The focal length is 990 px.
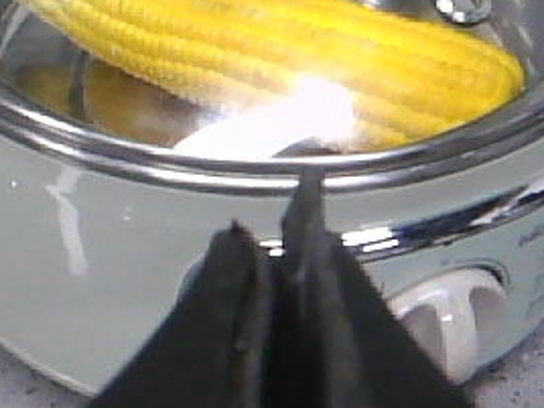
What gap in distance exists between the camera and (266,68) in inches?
11.88

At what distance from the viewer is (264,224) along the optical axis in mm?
225

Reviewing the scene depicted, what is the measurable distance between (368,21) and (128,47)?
0.079 metres

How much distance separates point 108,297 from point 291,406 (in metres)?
0.150

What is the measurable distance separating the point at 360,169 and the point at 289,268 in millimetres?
103

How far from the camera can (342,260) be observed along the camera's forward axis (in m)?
0.113

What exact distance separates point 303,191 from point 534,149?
114 mm

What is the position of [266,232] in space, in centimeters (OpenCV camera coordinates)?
(-0.1, 0.6, 22.7)

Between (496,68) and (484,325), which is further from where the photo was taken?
(496,68)

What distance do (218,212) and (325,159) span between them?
2.7 centimetres

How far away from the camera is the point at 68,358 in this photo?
28.6 cm

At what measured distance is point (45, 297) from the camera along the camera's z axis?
267 millimetres

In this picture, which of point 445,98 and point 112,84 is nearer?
point 445,98

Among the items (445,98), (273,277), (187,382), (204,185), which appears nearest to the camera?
(187,382)

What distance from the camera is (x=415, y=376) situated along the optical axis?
0.087 metres

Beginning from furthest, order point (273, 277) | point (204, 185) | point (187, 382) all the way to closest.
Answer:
point (204, 185) → point (273, 277) → point (187, 382)

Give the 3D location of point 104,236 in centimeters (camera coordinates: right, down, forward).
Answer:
(-3.9, 0.7, 23.7)

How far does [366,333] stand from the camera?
9.4 cm

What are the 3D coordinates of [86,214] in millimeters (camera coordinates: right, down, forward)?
(-43, 2, 233)

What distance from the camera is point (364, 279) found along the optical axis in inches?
4.28

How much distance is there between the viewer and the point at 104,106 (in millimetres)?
326

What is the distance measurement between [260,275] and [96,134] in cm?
11.1

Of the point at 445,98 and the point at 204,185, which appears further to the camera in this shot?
the point at 445,98
